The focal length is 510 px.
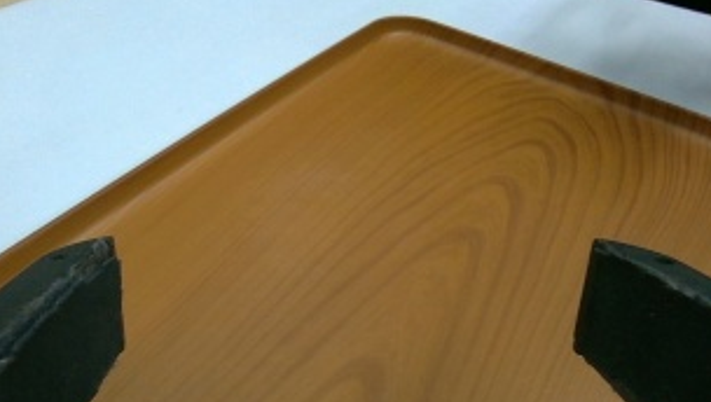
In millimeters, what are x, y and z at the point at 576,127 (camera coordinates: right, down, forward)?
(132, -44, 322)

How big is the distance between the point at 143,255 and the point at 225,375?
6.8 cm

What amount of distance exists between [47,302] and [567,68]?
35.9 centimetres

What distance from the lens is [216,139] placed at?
270 millimetres

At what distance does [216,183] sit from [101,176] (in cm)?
6.0

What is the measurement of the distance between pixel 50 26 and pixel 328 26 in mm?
206

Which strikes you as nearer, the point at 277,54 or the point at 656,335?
the point at 656,335

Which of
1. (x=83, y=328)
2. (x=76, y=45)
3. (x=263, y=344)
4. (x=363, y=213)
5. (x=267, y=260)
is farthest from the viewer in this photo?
(x=76, y=45)

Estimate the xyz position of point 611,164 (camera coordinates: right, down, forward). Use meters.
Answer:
(0.141, -0.020, 0.298)

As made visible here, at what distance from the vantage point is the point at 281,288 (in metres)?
0.206

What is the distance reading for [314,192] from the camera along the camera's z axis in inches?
9.89

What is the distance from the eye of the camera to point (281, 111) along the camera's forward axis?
300mm

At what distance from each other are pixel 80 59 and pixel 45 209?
14.4 centimetres

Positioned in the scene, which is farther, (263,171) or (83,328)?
(263,171)

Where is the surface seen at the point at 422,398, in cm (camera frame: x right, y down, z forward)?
(2.3, 7.0, 17.9)

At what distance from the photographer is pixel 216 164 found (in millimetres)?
258

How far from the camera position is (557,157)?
0.974 ft

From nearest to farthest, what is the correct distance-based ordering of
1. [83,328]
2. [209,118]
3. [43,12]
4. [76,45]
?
[83,328], [209,118], [76,45], [43,12]

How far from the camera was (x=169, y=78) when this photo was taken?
31.9 centimetres

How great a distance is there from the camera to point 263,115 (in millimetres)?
294

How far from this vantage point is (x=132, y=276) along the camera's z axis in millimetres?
200

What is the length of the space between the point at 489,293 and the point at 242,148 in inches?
5.70
